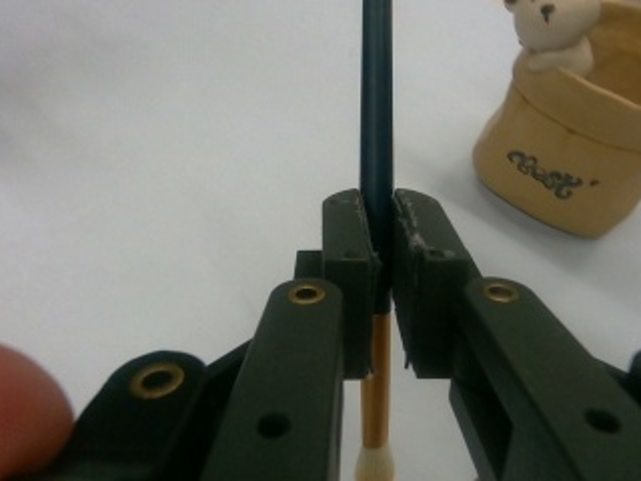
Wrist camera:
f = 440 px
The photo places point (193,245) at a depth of 22.2 cm.
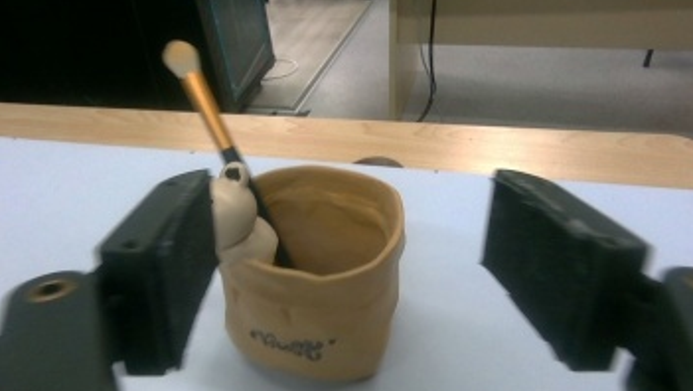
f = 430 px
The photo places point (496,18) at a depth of 132.3 cm.
